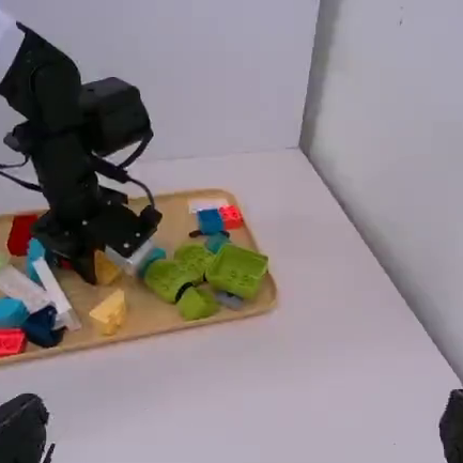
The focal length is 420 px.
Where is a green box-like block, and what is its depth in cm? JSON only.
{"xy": [236, 272], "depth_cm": 53.5}
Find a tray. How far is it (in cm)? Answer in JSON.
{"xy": [151, 315], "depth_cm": 51.4}
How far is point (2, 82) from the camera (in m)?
0.339
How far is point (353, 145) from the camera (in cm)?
69.2
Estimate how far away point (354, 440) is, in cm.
42.0
